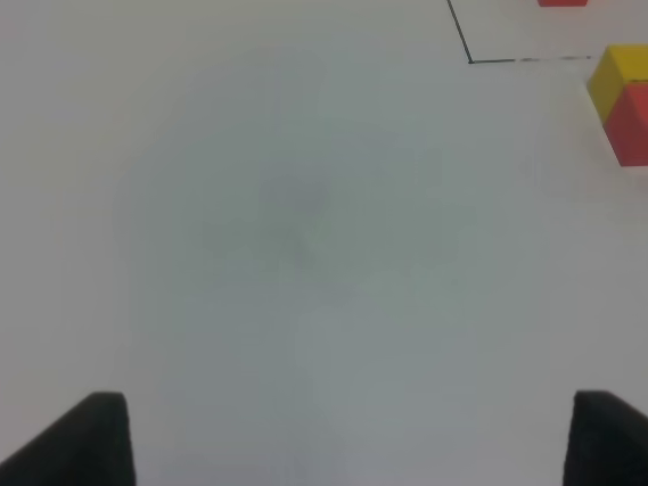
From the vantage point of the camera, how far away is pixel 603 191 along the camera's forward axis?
459 mm

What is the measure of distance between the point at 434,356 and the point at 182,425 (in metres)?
0.140

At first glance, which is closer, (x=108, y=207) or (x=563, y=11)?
(x=108, y=207)

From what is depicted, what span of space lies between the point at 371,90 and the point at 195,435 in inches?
10.85

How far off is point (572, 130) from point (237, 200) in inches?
9.49

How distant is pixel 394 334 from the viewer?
392mm

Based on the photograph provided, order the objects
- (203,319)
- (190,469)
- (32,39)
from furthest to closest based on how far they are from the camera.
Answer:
1. (32,39)
2. (203,319)
3. (190,469)

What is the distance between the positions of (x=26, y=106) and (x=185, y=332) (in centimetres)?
21.2

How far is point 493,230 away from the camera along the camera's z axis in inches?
17.16

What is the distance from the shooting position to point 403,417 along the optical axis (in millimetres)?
366

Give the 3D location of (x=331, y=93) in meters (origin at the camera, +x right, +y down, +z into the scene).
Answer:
(0.006, -0.108, 0.501)

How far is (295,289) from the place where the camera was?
0.406 metres

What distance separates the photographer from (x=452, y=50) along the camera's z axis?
1.745 feet

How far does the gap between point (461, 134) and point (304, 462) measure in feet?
0.823

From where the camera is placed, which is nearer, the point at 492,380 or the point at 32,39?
the point at 492,380

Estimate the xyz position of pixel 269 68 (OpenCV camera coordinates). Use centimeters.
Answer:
(-4.0, -12.8, 51.2)

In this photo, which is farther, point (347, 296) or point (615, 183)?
point (615, 183)

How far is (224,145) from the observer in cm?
46.8

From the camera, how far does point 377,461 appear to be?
354mm

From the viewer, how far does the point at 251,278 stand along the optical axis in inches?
16.15

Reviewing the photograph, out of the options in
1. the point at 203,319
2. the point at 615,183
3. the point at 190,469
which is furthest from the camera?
the point at 615,183

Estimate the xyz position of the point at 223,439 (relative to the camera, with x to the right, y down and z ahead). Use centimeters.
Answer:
(-5.1, 10.1, 35.6)

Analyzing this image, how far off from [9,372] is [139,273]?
3.36 inches
